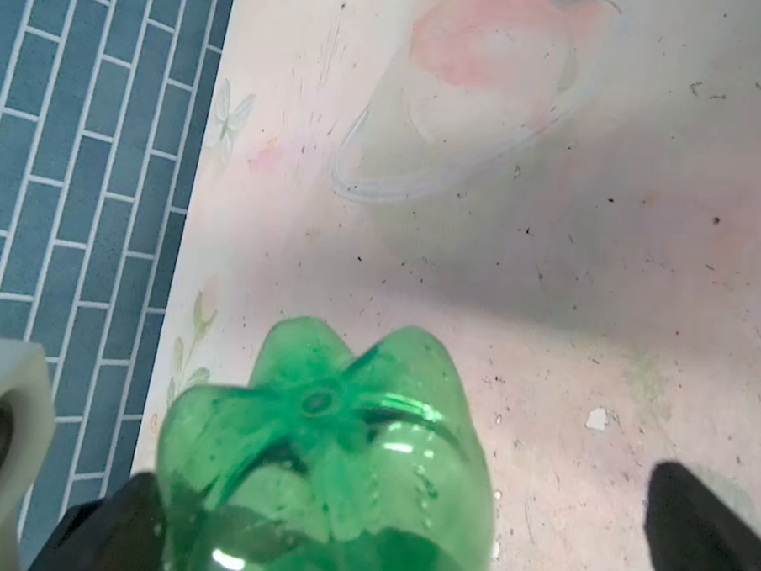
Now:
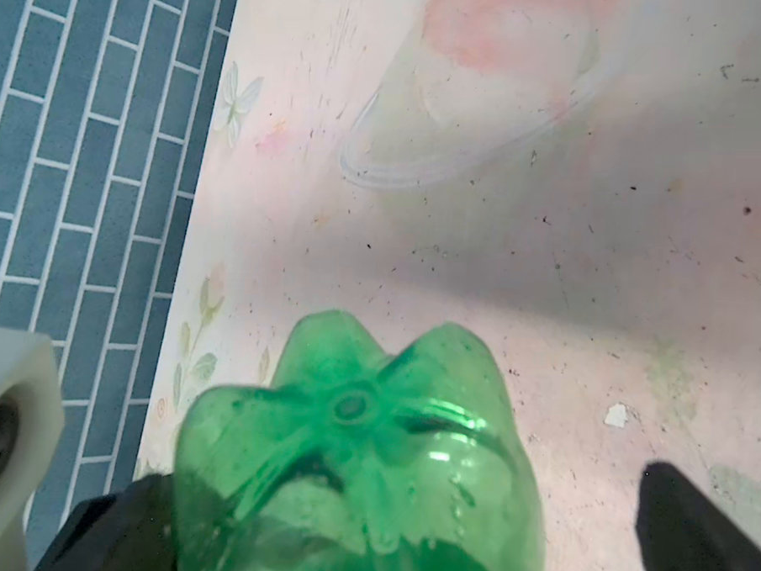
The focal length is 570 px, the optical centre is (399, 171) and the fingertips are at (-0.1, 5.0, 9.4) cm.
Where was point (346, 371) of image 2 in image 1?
[315, 370]
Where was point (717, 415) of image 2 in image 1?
[691, 416]
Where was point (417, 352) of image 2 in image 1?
[379, 352]
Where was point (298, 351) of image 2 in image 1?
[271, 353]
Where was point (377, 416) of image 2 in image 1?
[340, 409]
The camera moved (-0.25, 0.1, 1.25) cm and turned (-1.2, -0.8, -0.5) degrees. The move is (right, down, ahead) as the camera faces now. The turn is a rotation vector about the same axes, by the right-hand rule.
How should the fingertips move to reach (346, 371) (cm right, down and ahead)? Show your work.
In image 1: (315, 370)
Lens distortion: small, but non-square pixels can throw off triangulation
Depth ~ 9.9 cm
Right of the camera ~ -0.9 cm
Down from the camera ~ 3.2 cm
From the fingertips = (right, down, depth) - fingertips = (-0.9, 3.2, 9.9) - (-0.1, 5.0, 9.4) = (-0.8, -1.8, 0.5) cm
Between the fingers? maybe
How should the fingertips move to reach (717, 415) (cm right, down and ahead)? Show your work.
In image 1: (691, 416)
Lens distortion: small
With the camera's turn undone = (691, 416) rotated by (1.2, 0.8, 0.5) degrees = (696, 406)
Disparity in x = 696 - 717 = -21 px
Pixels from centre = 696 - 399 = 297 px
Depth = (focal length * move right - pixels from centre * move ahead) / disparity = (570 * (-0.25) - 297 * 1.25) / (-21) = (-142.5 - 371.25) / (-21) = -513.75 / (-21) = 24.5 cm
Right of the camera ~ 13.7 cm
Down from the camera ~ 9.7 cm
From the fingertips = (right, down, depth) - fingertips = (13.7, 9.7, 24.5) - (-0.1, 5.0, 9.4) = (13.8, 4.7, 15.1) cm
Between the fingers? no
